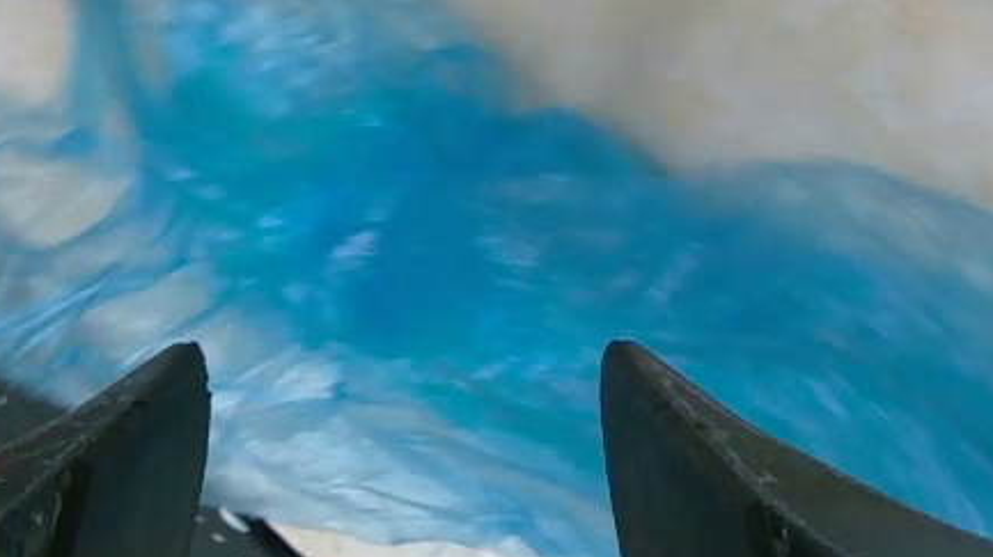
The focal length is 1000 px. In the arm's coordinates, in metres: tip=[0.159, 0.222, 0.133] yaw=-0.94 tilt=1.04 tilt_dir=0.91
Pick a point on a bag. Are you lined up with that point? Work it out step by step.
Bag: at (296, 193)
Where the gripper would land if lowered straight down: (605, 350)
Error right in the picture ≈ -0.079 m
Error up in the picture ≈ 0.043 m
Picture right, in the arm's axes = (cos(yaw), sin(yaw)) = (cos(-0.94), sin(-0.94)) = (0.590, -0.808)
Picture up, in the arm's axes = (-sin(yaw), cos(yaw)) = (0.808, 0.590)
Move = error right * picture right + error up * picture up = -0.079 * (0.590, -0.808) + 0.043 * (0.808, 0.590) = (-0.012, 0.089) m
Goal = tip + move = (0.159, 0.222) + (-0.012, 0.089) = (0.147, 0.311) m
Length of the move = sqrt((-0.012)^2 + 0.089^2) = 0.090 m
Lined up (within 0.02 m)? 0.090 >= 0.02, so no
